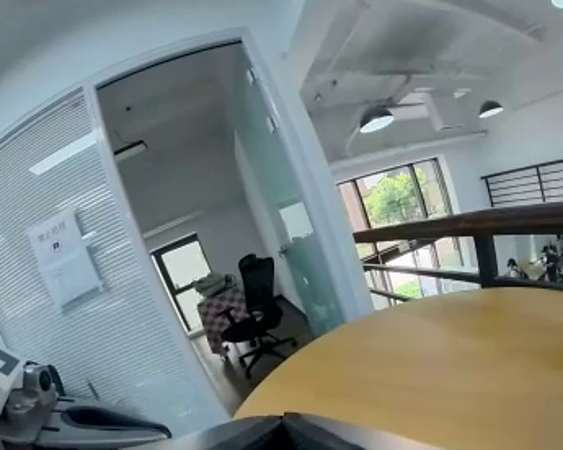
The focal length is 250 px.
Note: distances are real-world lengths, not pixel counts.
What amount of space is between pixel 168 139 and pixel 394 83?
13.473 ft

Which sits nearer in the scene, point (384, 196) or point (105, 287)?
point (105, 287)

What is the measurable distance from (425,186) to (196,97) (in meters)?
5.415

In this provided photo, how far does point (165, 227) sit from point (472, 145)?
7.467 meters

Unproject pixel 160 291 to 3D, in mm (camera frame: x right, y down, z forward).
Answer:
(-627, 317, 1163)

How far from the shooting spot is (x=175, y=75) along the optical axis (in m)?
2.862

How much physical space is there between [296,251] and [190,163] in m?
2.934

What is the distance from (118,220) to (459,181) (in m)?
7.043

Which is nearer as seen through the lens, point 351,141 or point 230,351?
point 230,351

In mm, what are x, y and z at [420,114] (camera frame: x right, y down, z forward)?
(2682, -2301, 4532)

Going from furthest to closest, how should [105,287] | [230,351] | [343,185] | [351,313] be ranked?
[343,185] → [230,351] → [351,313] → [105,287]

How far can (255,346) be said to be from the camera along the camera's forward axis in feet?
8.494

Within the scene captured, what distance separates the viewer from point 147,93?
2.882m

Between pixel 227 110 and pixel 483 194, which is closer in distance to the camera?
pixel 227 110

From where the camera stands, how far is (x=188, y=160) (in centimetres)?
398.9

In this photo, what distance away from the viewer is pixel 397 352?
52.5cm

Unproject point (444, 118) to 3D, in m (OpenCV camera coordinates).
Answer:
(2.555, -1.841, 3.553)

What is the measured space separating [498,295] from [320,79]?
4.090m

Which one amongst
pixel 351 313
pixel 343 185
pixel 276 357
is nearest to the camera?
pixel 351 313

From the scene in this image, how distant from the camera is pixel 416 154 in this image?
5508 millimetres

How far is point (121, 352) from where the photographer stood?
1.056 m

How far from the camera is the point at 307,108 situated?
13.974 feet

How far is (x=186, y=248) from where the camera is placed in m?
4.050
